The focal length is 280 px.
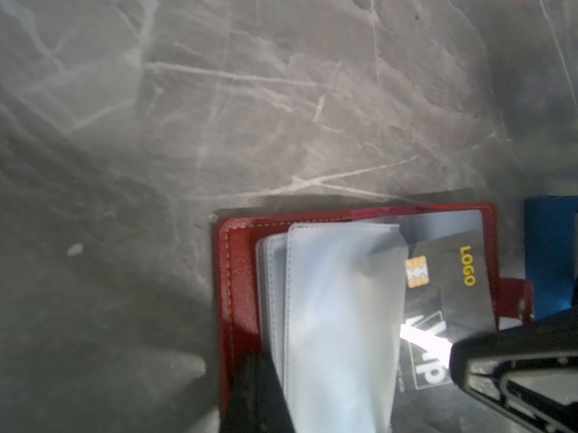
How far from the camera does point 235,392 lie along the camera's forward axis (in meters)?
0.07

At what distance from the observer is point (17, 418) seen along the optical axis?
6.2 cm

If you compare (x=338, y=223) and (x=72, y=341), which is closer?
(x=72, y=341)

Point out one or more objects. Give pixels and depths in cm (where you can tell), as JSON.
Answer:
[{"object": "dark credit card", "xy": [449, 279], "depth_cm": 13.6}, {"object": "pale clear sleeve", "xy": [341, 305]}, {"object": "small blue tray", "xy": [547, 253], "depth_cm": 21.3}, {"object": "cover", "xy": [242, 270], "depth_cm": 9.1}]

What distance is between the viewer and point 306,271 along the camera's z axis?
10.0 cm

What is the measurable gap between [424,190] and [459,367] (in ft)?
0.24

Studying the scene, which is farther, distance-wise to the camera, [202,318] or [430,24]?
[430,24]

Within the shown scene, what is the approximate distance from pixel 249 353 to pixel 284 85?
0.292ft

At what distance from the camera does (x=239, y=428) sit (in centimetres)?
6.5

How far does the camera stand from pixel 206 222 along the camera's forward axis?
8.7 centimetres

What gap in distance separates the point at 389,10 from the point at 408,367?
151 mm

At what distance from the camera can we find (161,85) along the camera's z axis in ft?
0.26

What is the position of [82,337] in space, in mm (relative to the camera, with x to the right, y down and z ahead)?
(-55, 30, 69)

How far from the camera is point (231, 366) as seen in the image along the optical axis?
9.1 centimetres

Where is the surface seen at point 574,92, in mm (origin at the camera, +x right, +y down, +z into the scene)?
(241, -100, 262)

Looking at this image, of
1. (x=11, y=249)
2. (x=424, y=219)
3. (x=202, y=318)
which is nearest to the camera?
(x=11, y=249)

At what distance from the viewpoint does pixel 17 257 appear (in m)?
0.06

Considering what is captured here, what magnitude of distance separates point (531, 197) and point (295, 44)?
0.21m
